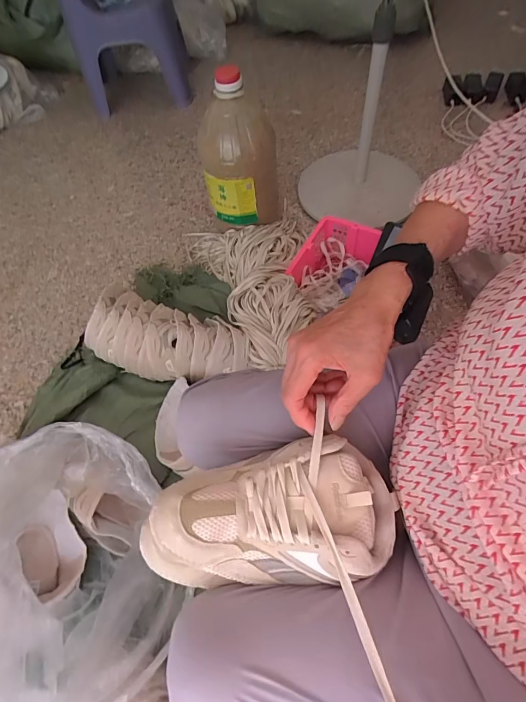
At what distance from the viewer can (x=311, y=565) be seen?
1.067 ft

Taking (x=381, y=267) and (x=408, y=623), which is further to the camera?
(x=381, y=267)

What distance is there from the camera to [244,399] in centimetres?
41.0

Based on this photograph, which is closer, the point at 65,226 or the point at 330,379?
the point at 330,379

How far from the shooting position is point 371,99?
1179 mm

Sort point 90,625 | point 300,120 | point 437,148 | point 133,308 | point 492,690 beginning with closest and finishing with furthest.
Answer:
1. point 492,690
2. point 90,625
3. point 133,308
4. point 437,148
5. point 300,120

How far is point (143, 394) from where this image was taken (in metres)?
0.89

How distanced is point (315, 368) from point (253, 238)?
2.854 ft

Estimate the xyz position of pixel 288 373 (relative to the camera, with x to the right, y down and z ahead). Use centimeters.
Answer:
(2.3, 2.0, 33.7)

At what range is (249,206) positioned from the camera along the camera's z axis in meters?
1.12

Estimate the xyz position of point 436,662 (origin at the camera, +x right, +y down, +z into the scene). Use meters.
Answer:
(0.133, 0.238, 0.288)

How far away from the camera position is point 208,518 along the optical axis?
13.00 inches

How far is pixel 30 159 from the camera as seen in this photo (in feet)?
4.34

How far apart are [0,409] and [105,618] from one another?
61.0cm

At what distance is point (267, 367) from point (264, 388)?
37.1 centimetres

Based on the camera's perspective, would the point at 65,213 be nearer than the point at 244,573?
No

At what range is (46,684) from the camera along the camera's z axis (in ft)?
1.45

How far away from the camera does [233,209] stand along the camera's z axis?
1.11 metres

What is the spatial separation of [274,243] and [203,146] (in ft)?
1.03

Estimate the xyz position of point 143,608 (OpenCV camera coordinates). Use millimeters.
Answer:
(-175, 379, 554)

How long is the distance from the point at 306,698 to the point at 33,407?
815 mm

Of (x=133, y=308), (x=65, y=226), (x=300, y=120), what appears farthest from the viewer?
(x=300, y=120)

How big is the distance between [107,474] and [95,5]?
1.23 metres
